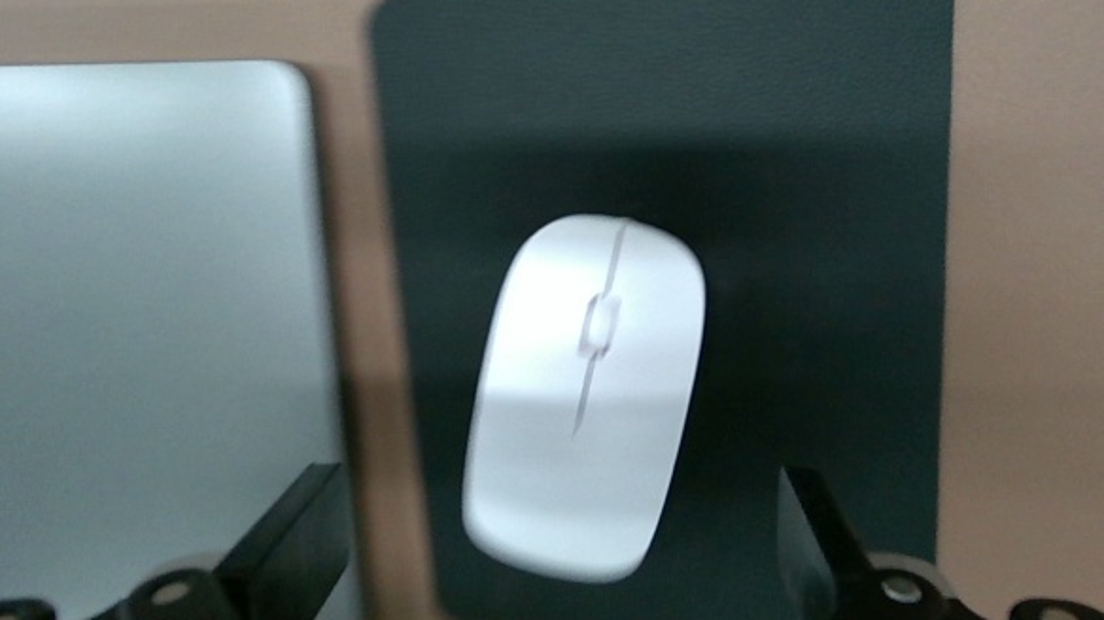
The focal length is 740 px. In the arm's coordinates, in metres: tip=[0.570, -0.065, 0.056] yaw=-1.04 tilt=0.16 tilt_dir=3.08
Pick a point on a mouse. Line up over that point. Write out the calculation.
Mouse: at (598, 320)
Spot straight below the gripper: (591, 378)
Error right in the image ≈ 0.002 m
Error up in the image ≈ 0.019 m
Image right, in the arm's axes = (cos(yaw), sin(yaw)) = (cos(-1.04), sin(-1.04)) = (0.506, -0.862)
Image up, in the arm's axes = (-sin(yaw), cos(yaw)) = (0.862, 0.506)
Move = error right * image right + error up * image up = 0.002 * (0.506, -0.862) + 0.019 * (0.862, 0.506) = (0.017, 0.008) m
New position = tip + move = (0.570, -0.065) + (0.017, 0.008) = (0.587, -0.057) m
Length of the move = sqrt(0.017^2 + 0.008^2) = 0.019 m
Lined up before the move (within 0.02 m)? 0.019 < 0.02, so yes
